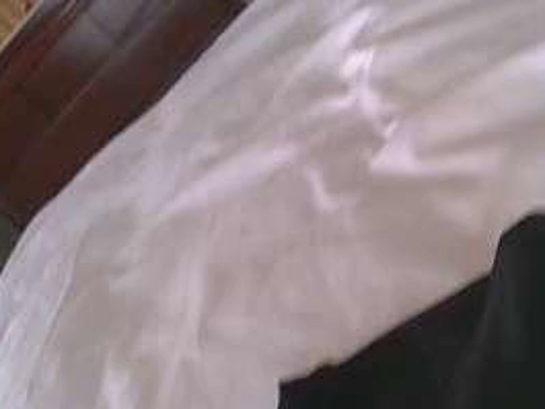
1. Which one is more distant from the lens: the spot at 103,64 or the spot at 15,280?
the spot at 103,64
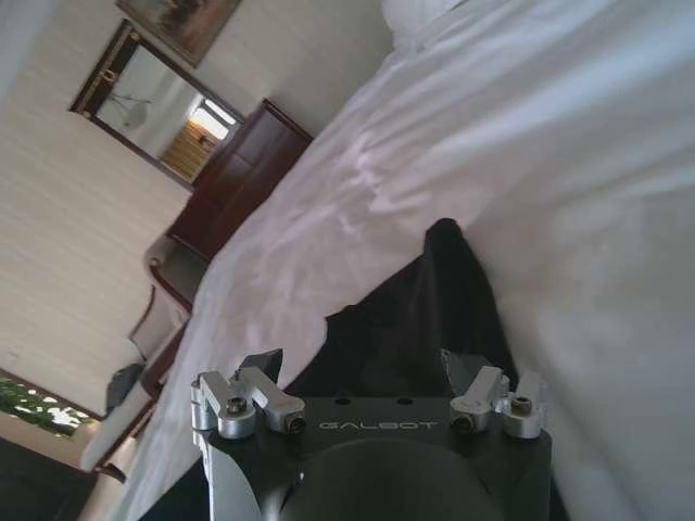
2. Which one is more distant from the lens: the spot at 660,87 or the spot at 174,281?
the spot at 174,281
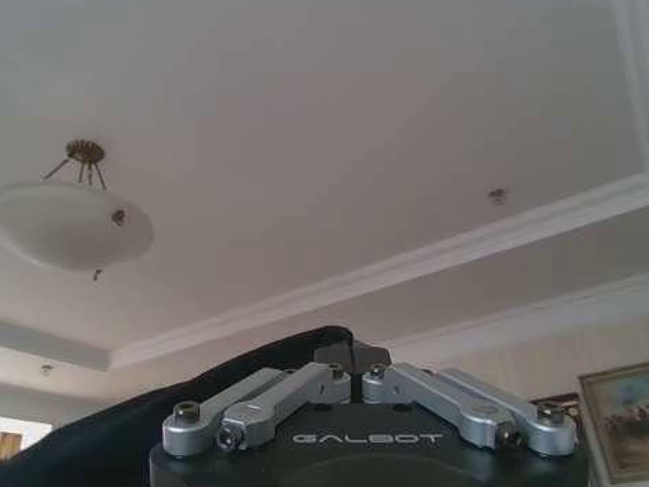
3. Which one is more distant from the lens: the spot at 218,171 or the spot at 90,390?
the spot at 90,390
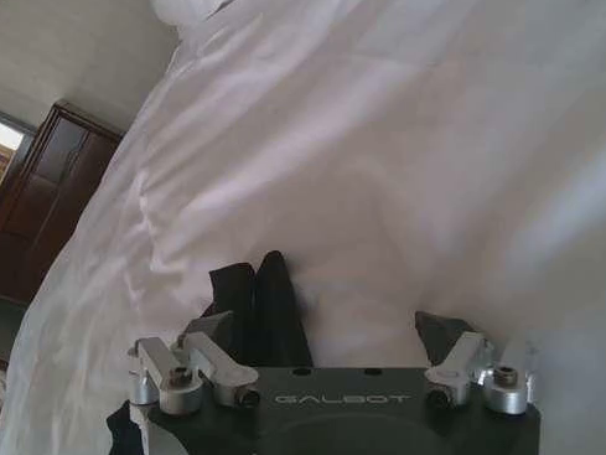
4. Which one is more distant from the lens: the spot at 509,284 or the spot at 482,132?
the spot at 482,132
